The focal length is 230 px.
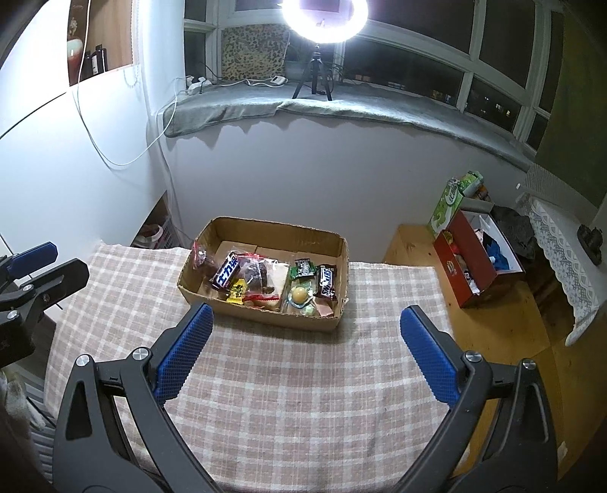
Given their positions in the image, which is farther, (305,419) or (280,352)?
(280,352)

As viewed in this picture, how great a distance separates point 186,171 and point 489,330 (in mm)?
1236

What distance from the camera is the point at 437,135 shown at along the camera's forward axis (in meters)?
0.641

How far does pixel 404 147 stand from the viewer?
2.251 feet

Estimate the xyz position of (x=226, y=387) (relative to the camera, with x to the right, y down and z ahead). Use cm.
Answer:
(-11.2, 21.1, 27.3)

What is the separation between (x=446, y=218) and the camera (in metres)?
0.790

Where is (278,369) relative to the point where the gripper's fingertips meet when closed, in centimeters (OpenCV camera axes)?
(-4.0, 15.3, 17.4)

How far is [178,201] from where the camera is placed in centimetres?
85.2

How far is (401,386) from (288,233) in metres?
0.329

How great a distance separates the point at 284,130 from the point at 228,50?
82.6 cm

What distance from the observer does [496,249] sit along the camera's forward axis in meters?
0.632

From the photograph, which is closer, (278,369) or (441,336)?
(441,336)

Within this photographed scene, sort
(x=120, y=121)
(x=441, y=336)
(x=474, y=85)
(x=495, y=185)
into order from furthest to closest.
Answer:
(x=474, y=85), (x=495, y=185), (x=120, y=121), (x=441, y=336)

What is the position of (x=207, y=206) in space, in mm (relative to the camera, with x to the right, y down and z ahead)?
(-386, -135, 871)

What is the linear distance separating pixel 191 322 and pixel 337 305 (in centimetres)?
29.7

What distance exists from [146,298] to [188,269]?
0.397 feet

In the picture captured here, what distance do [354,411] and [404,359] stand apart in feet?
0.383

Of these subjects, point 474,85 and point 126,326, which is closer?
point 126,326

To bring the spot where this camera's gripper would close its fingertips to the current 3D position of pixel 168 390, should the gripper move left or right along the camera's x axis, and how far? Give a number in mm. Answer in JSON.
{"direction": "left", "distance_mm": 49}

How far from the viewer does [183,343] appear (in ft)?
0.254

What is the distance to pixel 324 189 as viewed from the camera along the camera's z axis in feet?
2.683

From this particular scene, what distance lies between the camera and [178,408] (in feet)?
0.771

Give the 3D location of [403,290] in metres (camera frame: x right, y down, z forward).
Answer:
(0.189, 0.096, 0.412)

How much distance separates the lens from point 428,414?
0.798 feet

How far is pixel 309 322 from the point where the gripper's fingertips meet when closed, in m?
0.205

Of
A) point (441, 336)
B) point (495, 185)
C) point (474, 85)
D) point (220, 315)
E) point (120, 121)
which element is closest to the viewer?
point (441, 336)

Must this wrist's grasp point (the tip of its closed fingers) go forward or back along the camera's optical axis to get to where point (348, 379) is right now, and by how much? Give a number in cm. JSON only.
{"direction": "forward", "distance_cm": 16.7}
